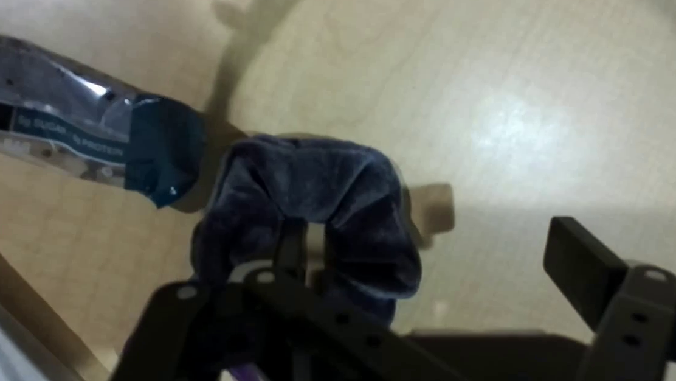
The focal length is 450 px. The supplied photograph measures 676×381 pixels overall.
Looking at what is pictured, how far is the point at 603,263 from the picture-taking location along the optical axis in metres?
0.125

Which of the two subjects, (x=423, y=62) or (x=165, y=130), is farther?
(x=423, y=62)

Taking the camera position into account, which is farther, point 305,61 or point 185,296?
point 305,61

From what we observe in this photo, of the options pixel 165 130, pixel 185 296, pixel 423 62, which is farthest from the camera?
pixel 423 62

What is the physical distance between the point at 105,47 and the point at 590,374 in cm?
18.9

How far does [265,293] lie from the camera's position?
0.109 m

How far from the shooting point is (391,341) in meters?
0.085

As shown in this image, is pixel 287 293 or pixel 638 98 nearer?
pixel 287 293

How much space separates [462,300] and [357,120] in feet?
0.336

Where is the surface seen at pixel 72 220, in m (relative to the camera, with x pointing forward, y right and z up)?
(0.187, -0.110, -0.012)

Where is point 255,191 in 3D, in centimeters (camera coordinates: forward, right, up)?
(17.7, -3.3, 0.0)

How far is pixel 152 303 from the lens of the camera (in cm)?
10.4

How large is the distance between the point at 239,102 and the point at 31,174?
88mm

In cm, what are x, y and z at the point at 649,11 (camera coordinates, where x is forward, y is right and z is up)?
(20.1, 14.2, 8.1)

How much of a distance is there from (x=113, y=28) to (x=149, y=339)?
0.441ft

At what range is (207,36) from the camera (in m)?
0.180

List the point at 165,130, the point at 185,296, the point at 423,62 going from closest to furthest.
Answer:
the point at 185,296
the point at 165,130
the point at 423,62

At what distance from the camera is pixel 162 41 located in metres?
0.179

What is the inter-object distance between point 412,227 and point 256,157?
0.080 meters

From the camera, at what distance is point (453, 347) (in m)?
0.092

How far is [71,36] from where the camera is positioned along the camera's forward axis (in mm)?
174

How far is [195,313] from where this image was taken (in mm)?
100

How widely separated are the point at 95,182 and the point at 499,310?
0.195m
